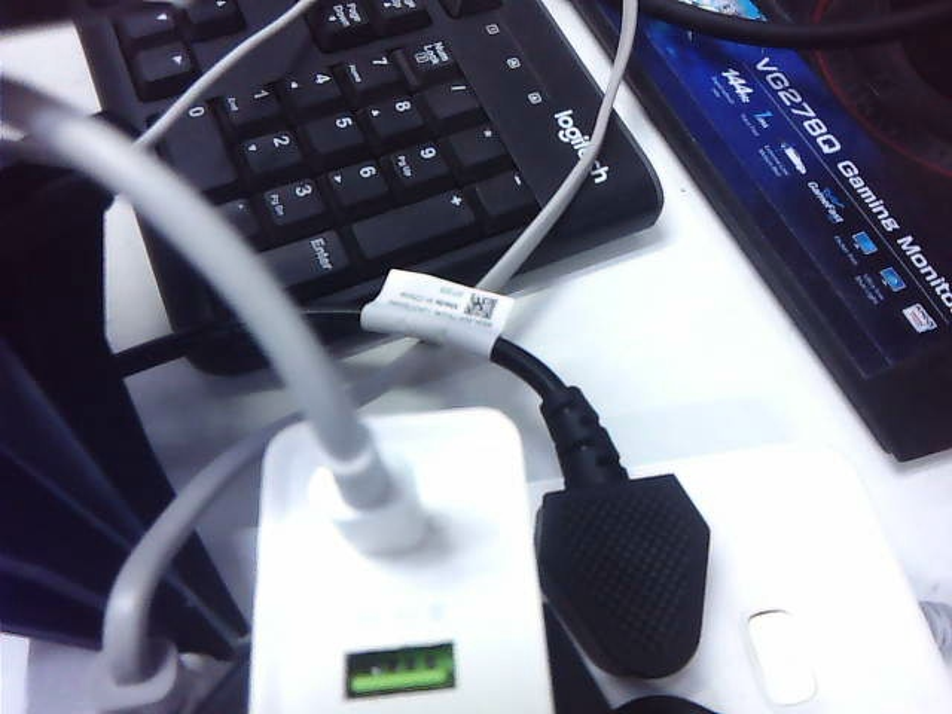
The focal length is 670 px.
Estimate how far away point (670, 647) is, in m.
0.125
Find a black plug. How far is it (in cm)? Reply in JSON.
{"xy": [619, 542], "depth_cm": 13.1}
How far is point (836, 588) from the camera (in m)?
0.145
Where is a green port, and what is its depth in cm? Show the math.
Position in the image: (424, 668)
Edge pixels: (346, 676), (454, 665)
Size in the image = sqrt((454 - 346)**2 + (676 - 665)**2) = 109 px
Physical size ~ 1.3 cm
Distance = focal length * physical size / size in the image = 670 * 1.3 / 109 = 8.0 cm
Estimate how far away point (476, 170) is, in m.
0.201
